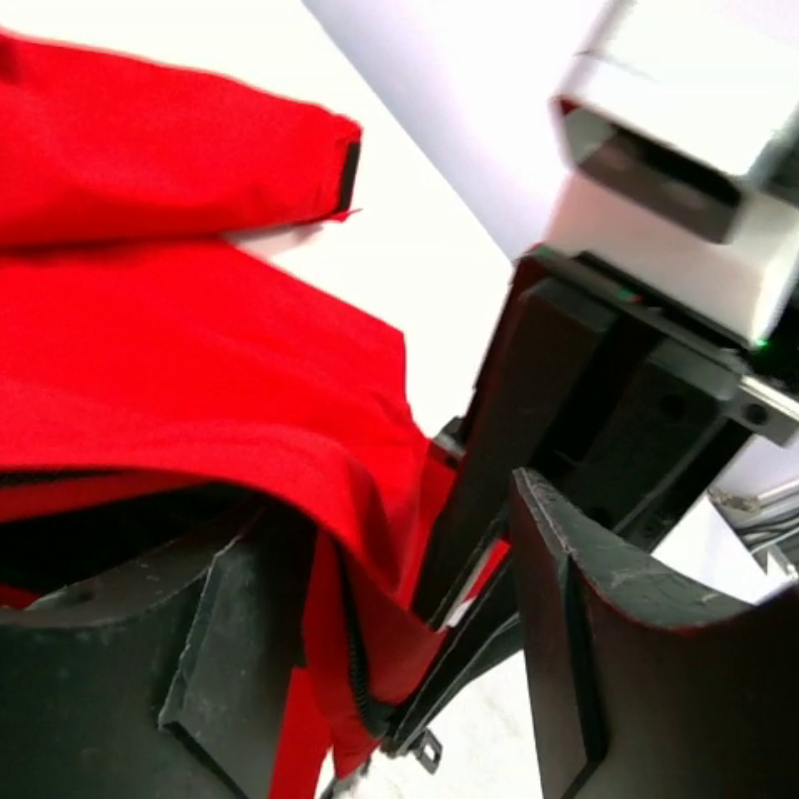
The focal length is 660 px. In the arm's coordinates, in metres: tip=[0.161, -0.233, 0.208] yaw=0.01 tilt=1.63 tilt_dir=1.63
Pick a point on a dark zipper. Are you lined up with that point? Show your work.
Dark zipper: pixel (357, 669)
Going straight down, the gripper lands at: (141, 669)
Error right in the image ≈ 0.016 m
Error up in the image ≈ -0.028 m
Image right, in the arm's axes = (cos(yaw), sin(yaw)) = (cos(0.01), sin(0.01)) = (1.000, 0.010)
Image up, in the arm's axes = (-sin(yaw), cos(yaw)) = (-0.010, 1.000)
Move = error right · image right + error up · image up = 0.016 · (1.000, 0.010) + (-0.028) · (-0.010, 1.000) = (0.016, -0.028) m
Goal = tip + move = (0.161, -0.233) + (0.016, -0.028) = (0.177, -0.261) m
Distance to move = √(0.016² + (-0.028)²) = 0.032 m
Lined up (within 0.02 m)? 0.032 ≥ 0.02, so no
